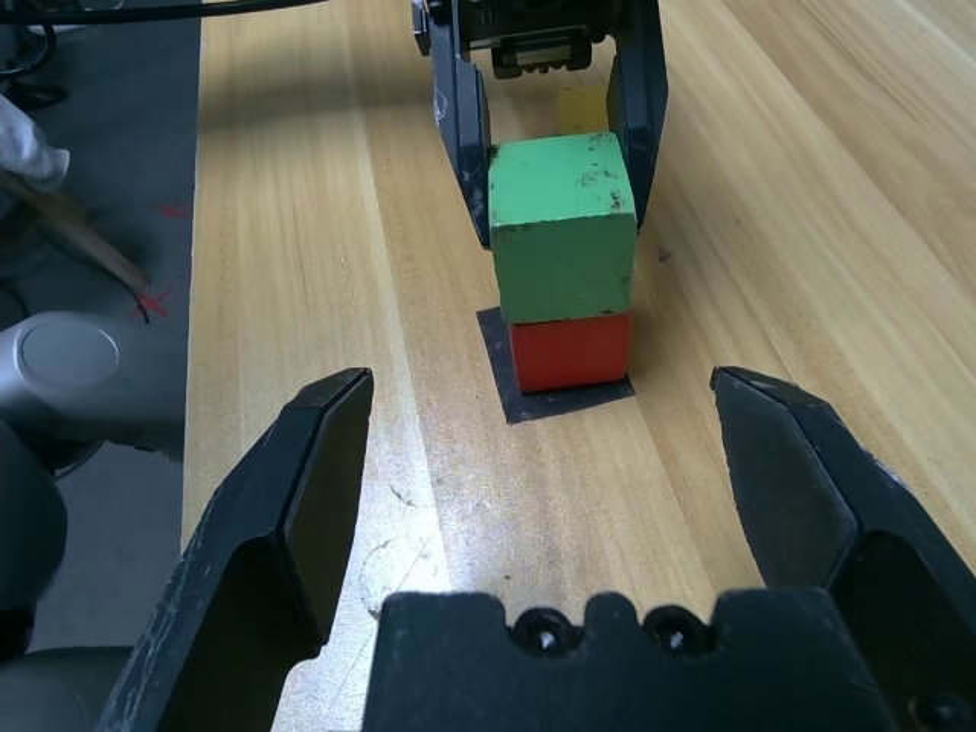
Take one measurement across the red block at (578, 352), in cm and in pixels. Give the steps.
True size ≈ 4.0 cm
Opposite edges: (514, 360), (631, 346)
Apparent size = sqrt((631 - 514)^2 + (360 - 346)^2) = 118 px
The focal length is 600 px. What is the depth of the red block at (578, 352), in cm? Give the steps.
Depth = focal length * true size / apparent size = 600 * 4.0 / 118 = 20.3 cm
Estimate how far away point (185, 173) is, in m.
1.46
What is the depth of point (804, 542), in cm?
8.6
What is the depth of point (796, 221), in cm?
25.6
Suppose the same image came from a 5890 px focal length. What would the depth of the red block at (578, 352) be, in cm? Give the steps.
Depth = focal length * true size / apparent size = 5890 * 4.0 / 118 = 199.7 cm
